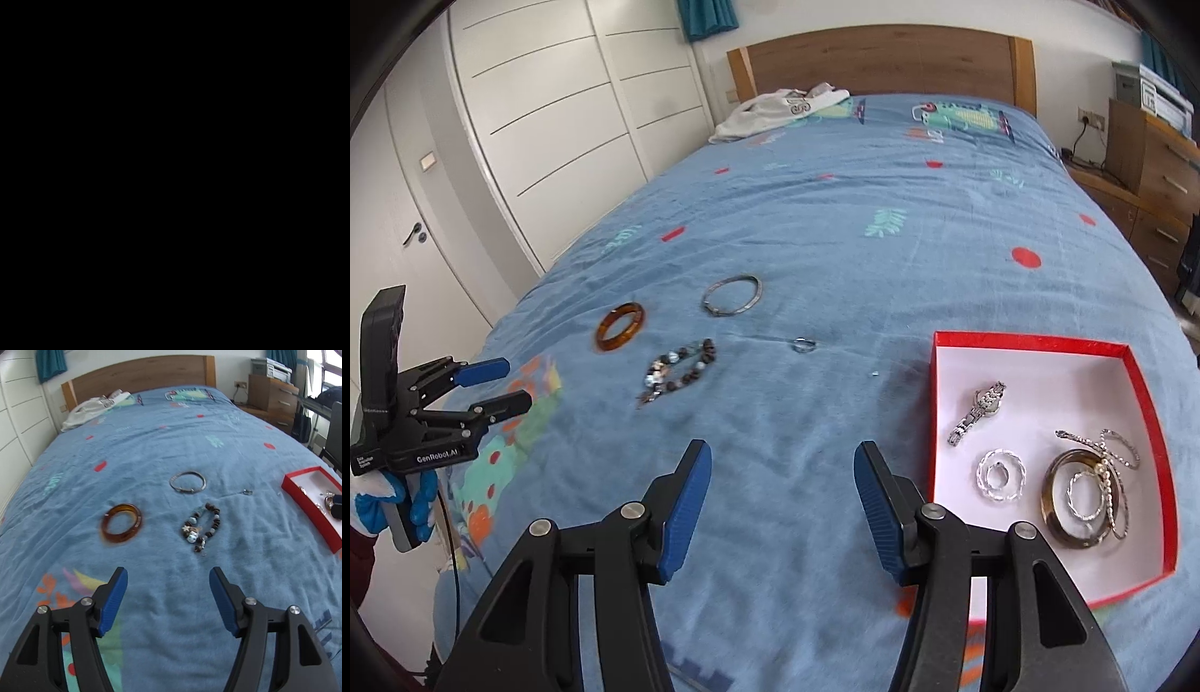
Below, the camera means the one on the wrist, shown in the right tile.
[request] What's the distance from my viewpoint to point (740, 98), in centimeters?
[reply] That's 140.8 centimeters.
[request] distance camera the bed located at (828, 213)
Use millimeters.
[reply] It's roughly 456 millimeters from the lens.
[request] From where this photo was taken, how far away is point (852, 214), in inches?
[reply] Maybe 17.5 inches.
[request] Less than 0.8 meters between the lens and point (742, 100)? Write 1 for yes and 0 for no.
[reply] 0
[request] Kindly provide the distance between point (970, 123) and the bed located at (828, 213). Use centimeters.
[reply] Around 90.3 centimeters, point to point.
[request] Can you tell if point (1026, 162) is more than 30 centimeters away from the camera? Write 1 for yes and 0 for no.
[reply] 1
